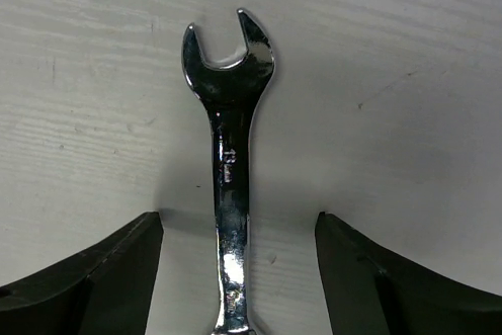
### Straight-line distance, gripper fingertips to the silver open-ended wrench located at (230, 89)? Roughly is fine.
5 cm

